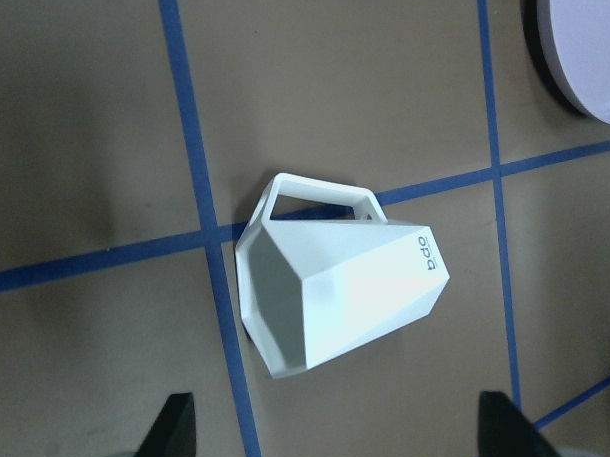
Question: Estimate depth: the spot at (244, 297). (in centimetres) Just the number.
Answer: 27.4

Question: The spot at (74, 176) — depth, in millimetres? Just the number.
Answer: 232

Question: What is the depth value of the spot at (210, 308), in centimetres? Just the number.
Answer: 27.1

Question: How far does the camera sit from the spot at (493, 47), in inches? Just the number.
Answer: 14.2

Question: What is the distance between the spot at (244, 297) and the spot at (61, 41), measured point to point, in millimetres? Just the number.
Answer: 164

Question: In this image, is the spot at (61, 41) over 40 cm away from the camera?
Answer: no

